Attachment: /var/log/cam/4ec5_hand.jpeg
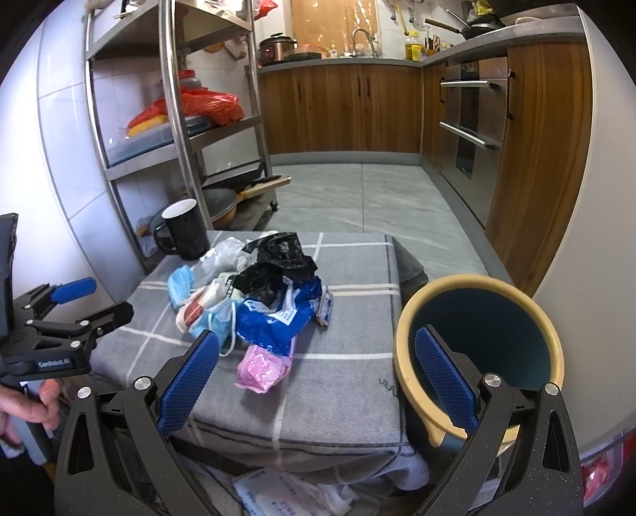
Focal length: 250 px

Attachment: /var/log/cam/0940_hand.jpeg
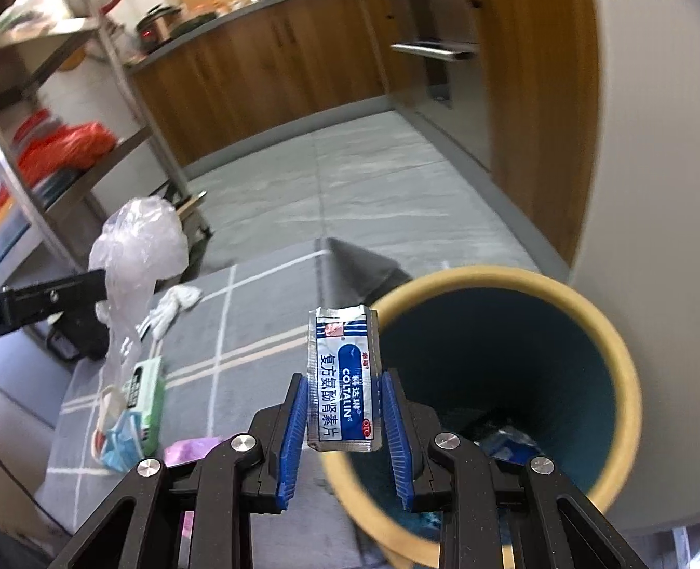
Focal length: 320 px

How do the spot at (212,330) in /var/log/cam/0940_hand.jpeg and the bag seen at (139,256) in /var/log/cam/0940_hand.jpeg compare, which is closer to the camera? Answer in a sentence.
Weighing the spot at (212,330) in /var/log/cam/0940_hand.jpeg against the bag seen at (139,256) in /var/log/cam/0940_hand.jpeg for camera distance, the nearer is the bag seen at (139,256) in /var/log/cam/0940_hand.jpeg.
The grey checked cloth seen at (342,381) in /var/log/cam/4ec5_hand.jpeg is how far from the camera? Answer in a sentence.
The grey checked cloth seen at (342,381) in /var/log/cam/4ec5_hand.jpeg sits 0.264 m from the camera.
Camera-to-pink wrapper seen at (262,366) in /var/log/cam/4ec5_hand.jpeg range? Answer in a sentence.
The image puts the pink wrapper seen at (262,366) in /var/log/cam/4ec5_hand.jpeg at a depth of 0.239 m.
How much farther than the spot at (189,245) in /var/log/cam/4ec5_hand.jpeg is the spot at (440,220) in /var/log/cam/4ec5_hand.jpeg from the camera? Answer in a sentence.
The spot at (440,220) in /var/log/cam/4ec5_hand.jpeg is farther from the camera than the spot at (189,245) in /var/log/cam/4ec5_hand.jpeg by 0.519 m.
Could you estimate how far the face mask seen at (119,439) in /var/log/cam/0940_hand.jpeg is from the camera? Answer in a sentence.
The face mask seen at (119,439) in /var/log/cam/0940_hand.jpeg appears at a camera distance of 0.235 m.
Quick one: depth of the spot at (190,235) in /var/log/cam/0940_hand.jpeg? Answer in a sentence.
As far as I can tell, the spot at (190,235) in /var/log/cam/0940_hand.jpeg is 0.901 m from the camera.
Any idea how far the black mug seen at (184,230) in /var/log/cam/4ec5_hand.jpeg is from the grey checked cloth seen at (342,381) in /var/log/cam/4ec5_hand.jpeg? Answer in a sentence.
The vector from the black mug seen at (184,230) in /var/log/cam/4ec5_hand.jpeg to the grey checked cloth seen at (342,381) in /var/log/cam/4ec5_hand.jpeg has a length of 0.404 m.
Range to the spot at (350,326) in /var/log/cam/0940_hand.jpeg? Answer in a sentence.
The image puts the spot at (350,326) in /var/log/cam/0940_hand.jpeg at a depth of 0.127 m.
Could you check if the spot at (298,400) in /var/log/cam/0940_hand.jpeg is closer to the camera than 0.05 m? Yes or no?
no
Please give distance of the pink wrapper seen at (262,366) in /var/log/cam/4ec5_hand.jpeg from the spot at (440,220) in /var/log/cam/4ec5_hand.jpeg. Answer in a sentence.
Measured point to point, the pink wrapper seen at (262,366) in /var/log/cam/4ec5_hand.jpeg and the spot at (440,220) in /var/log/cam/4ec5_hand.jpeg are 1.002 m apart.
